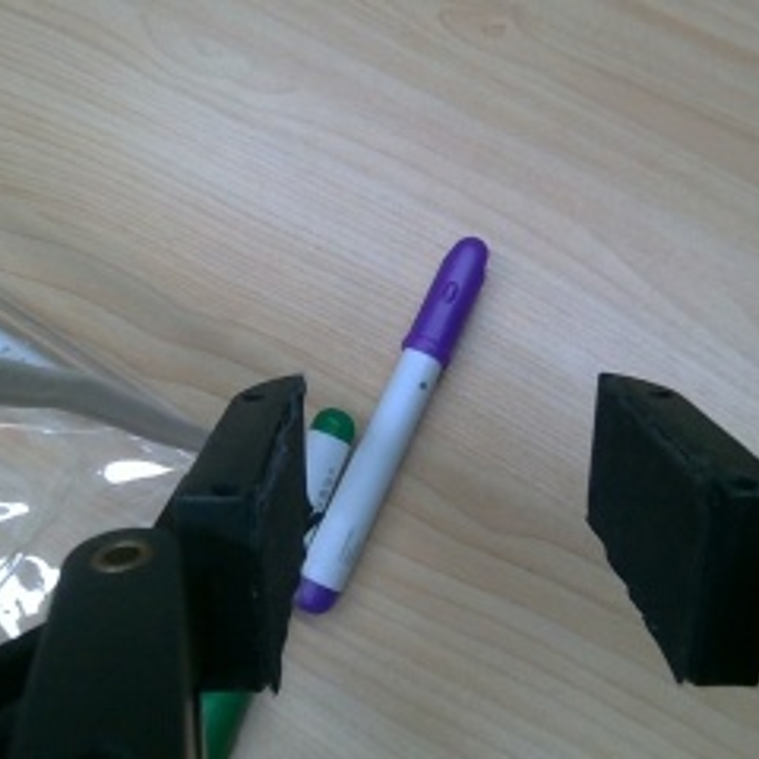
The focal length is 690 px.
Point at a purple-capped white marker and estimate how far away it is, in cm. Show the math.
Location: (403, 412)
Endpoints: (306, 611), (476, 240)
Span in the image = √((476 - 306)² + (611 - 240)²) = 408 px
Actual span ≈ 13.5 cm
Depth = focal length · actual span / span in the image = 690 · 13.5 / 408 = 22.8 cm
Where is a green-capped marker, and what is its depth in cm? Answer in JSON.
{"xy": [330, 438], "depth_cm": 22.2}
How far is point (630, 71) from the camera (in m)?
0.270
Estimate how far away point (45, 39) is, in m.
0.285
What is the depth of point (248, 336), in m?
0.248
